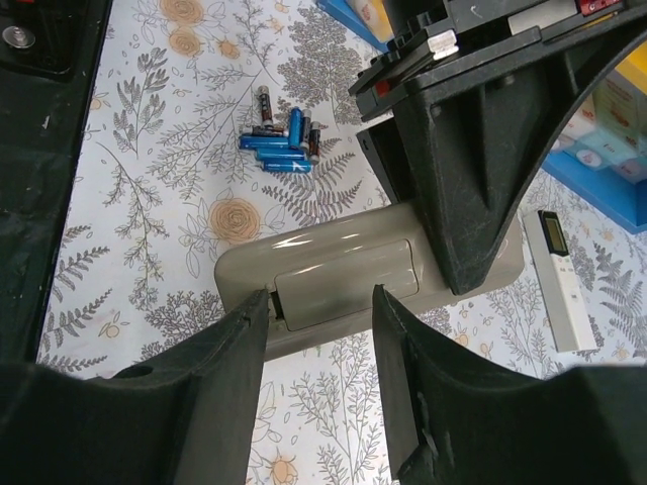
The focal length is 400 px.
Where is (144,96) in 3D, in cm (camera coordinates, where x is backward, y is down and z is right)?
(-31.8, -12.1, -14.5)

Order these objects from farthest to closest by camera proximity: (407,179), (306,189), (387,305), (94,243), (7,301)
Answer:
(306,189), (94,243), (7,301), (407,179), (387,305)

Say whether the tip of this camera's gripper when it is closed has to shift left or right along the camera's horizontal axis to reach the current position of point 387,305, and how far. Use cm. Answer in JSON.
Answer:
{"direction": "right", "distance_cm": 2.1}

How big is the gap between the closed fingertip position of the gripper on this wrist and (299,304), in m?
0.008

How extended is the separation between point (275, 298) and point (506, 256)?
0.327ft

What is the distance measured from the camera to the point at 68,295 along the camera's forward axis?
250 millimetres

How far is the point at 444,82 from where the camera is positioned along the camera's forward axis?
12.4cm

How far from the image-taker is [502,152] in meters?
0.147

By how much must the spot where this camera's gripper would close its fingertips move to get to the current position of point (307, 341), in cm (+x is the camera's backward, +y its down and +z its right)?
(-0.7, 1.8, -0.5)

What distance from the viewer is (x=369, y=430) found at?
29.7 cm

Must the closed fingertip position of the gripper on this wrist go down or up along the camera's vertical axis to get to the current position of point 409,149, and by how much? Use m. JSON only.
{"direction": "up", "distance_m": 0.054}

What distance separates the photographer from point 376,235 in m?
0.157

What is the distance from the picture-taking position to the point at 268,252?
15.1 centimetres

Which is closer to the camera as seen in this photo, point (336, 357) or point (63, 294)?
point (63, 294)

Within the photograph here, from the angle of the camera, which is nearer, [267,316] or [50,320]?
[267,316]

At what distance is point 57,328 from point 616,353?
532 millimetres

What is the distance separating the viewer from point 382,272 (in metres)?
0.157

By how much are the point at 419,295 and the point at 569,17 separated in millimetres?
112

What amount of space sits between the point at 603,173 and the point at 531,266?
0.219m

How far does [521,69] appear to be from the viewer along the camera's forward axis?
13.5 centimetres

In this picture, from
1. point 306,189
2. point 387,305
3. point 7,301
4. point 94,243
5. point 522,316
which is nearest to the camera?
point 387,305

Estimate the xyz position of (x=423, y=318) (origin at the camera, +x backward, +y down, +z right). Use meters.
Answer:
(-0.350, 0.063, 0.088)

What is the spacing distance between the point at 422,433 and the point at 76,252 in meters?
0.263

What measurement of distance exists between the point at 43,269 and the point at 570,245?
0.523 m

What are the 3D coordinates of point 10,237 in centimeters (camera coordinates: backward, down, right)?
(-25.0, -0.6, -20.0)

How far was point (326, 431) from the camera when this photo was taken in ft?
0.930

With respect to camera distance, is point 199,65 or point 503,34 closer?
point 503,34
